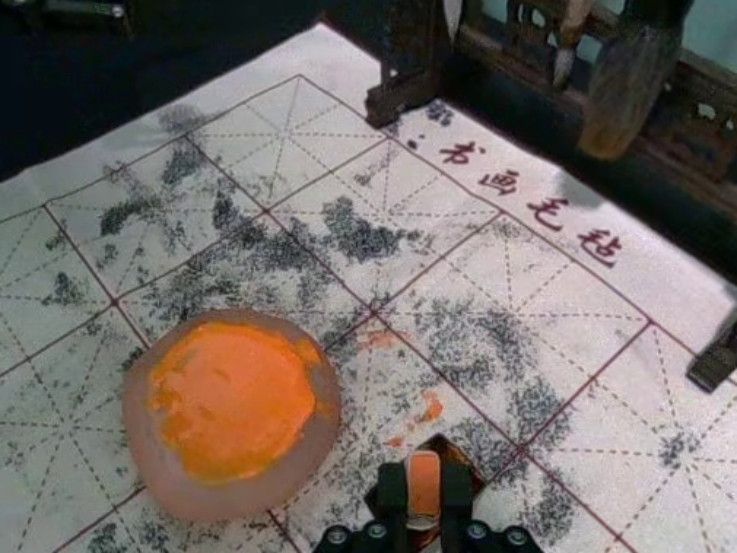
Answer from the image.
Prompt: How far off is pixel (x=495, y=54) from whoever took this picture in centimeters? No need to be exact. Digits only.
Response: 32

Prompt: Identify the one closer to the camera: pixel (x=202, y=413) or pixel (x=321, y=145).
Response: pixel (x=202, y=413)

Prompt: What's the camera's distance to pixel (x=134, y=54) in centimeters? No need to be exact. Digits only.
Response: 46

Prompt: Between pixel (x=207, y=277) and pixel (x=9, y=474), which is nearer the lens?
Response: pixel (x=9, y=474)

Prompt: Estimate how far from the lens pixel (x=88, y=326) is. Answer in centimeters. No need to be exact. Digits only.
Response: 31

